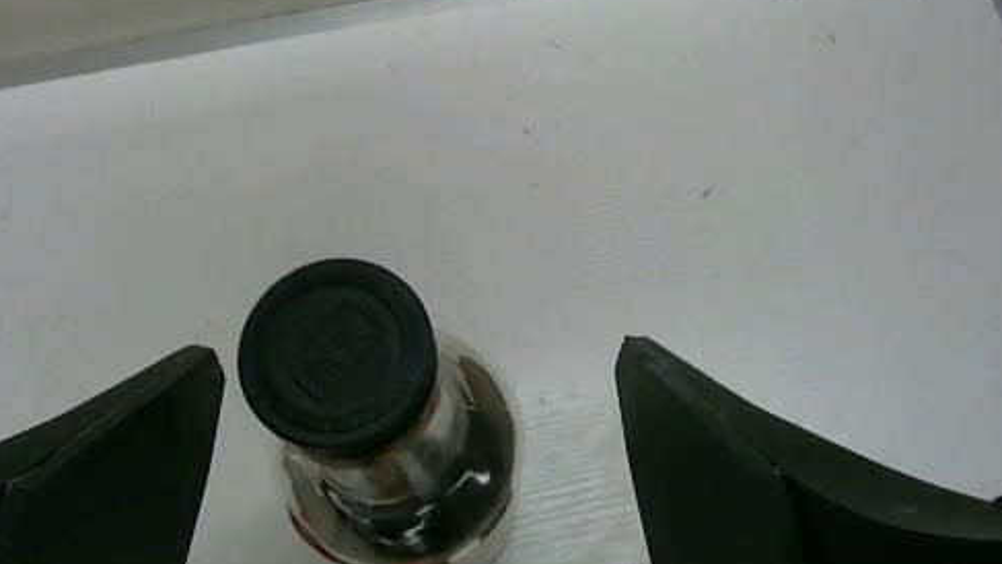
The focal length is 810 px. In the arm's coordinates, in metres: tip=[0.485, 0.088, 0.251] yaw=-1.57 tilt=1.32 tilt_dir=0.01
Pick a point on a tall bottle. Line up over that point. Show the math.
Tall bottle: pixel (338, 353)
Going straight down, the gripper lands at: (416, 361)
Error right in the picture ≈ -0.009 m
Error up in the picture ≈ -0.007 m
Picture right, in the arm's axes = (cos(yaw), sin(yaw)) = (cos(-1.57), sin(-1.57)) = (0.001, -1.000)
Picture up, in the arm's axes = (-sin(yaw), cos(yaw)) = (1.000, 0.001)
Move = error right × picture right + error up × picture up = -0.009 × (0.001, -1.000) + (-0.007) × (1.000, 0.001) = (-0.007, 0.009) m
Goal = tip + move = (0.485, 0.088) + (-0.007, 0.009) = (0.478, 0.097) m
Length of the move = √((-0.007)² + 0.009²) = 0.011 m
Already lined up (within 0.02 m)? 0.011 < 0.02, so yes
